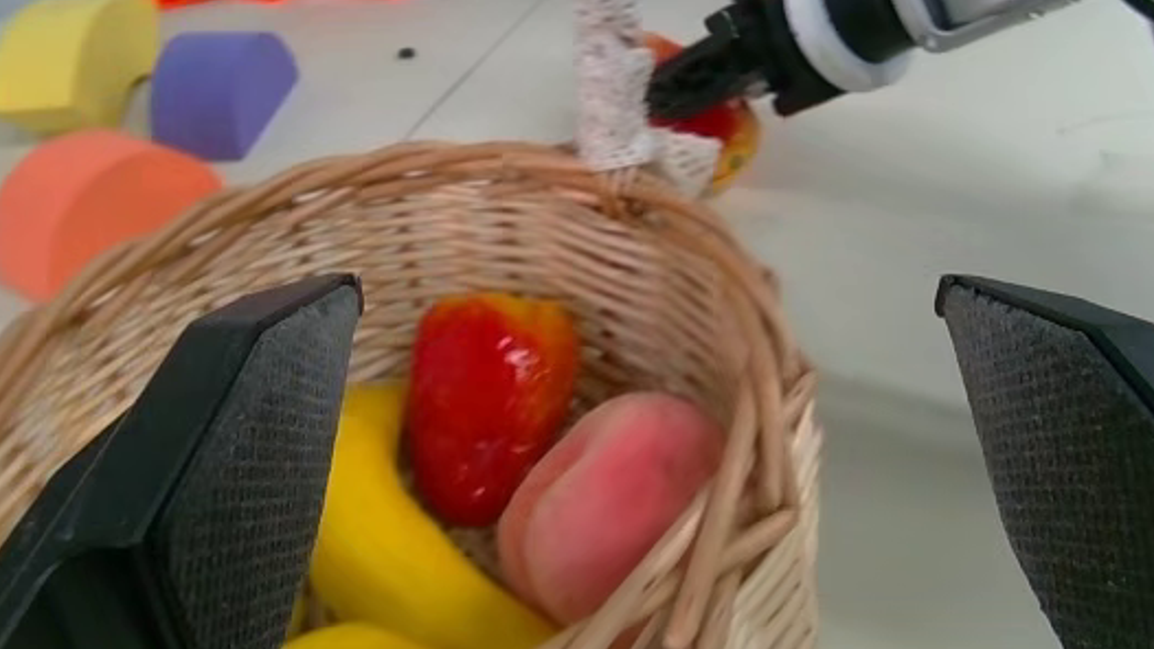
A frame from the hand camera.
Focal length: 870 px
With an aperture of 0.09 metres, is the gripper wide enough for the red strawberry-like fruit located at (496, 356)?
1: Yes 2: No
1
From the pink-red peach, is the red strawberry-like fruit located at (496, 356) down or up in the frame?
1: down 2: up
2
